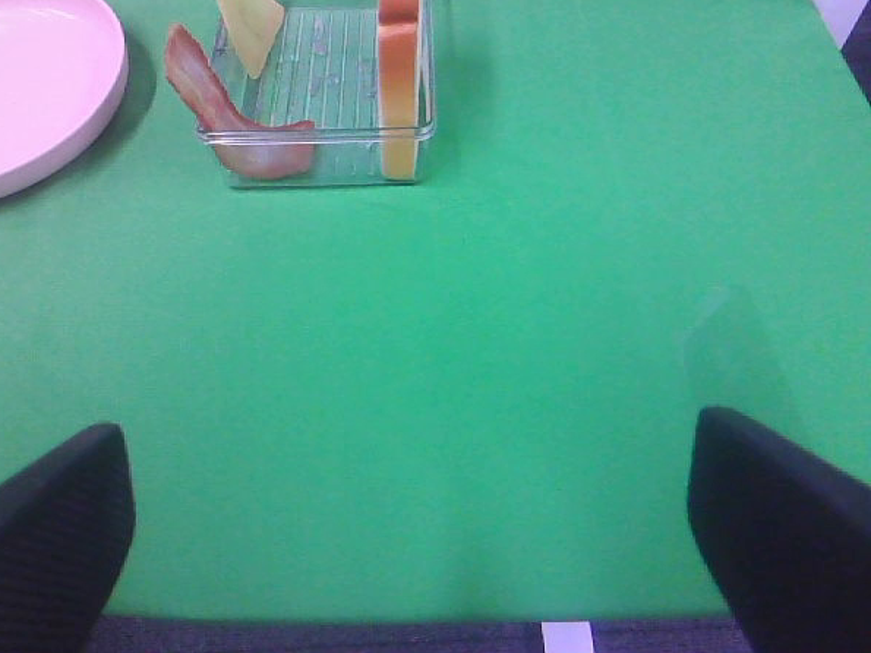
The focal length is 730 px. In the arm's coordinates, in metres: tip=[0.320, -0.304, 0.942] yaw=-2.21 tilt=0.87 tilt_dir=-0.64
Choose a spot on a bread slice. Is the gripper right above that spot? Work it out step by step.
Bread slice: at (400, 62)
Going straight down, the gripper lands at: (391, 600)
Error right in the image ≈ 0.004 m
Error up in the image ≈ 0.240 m
Image right, in the arm's axes = (cos(yaw), sin(yaw)) = (cos(-2.21), sin(-2.21)) = (-0.597, -0.803)
Image up, in the arm's axes = (-sin(yaw), cos(yaw)) = (0.803, -0.597)
Move = error right × image right + error up × image up = 0.004 × (-0.597, -0.803) + 0.240 × (0.803, -0.597) = (0.190, -0.146) m
Target = tip + move = (0.320, -0.304) + (0.190, -0.146) = (0.510, -0.450) m
Length of the move = √(0.190² + (-0.146)²) = 0.240 m
Lined up (within 0.02 m)? 0.240 ≥ 0.02, so no
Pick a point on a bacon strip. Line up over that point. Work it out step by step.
Bacon strip: at (214, 98)
Going straight down, the gripper lands at: (391, 600)
Error right in the image ≈ -0.096 m
Error up in the image ≈ 0.248 m
Image right, in the arm's axes = (cos(yaw), sin(yaw)) = (cos(-2.21), sin(-2.21)) = (-0.597, -0.803)
Image up, in the arm's axes = (-sin(yaw), cos(yaw)) = (0.803, -0.597)
Move = error right × image right + error up × image up = -0.096 × (-0.597, -0.803) + 0.248 × (0.803, -0.597) = (0.256, -0.071) m
Target = tip + move = (0.320, -0.304) + (0.256, -0.071) = (0.576, -0.375) m
Length of the move = √(0.256² + (-0.071)²) = 0.266 m
Lined up already (within 0.02 m)? 0.266 ≥ 0.02, so no
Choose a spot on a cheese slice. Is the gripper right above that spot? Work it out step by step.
Cheese slice: at (245, 12)
Going straight down, the gripper lands at: (391, 600)
Error right in the image ≈ -0.094 m
Error up in the image ≈ 0.348 m
Image right, in the arm's axes = (cos(yaw), sin(yaw)) = (cos(-2.21), sin(-2.21)) = (-0.597, -0.803)
Image up, in the arm's axes = (-sin(yaw), cos(yaw)) = (0.803, -0.597)
Move = error right × image right + error up × image up = -0.094 × (-0.597, -0.803) + 0.348 × (0.803, -0.597) = (0.336, -0.132) m
Target = tip + move = (0.320, -0.304) + (0.336, -0.132) = (0.656, -0.436) m
Length of the move = √(0.336² + (-0.132)²) = 0.361 m
Lined up (within 0.02 m)? 0.361 ≥ 0.02, so no
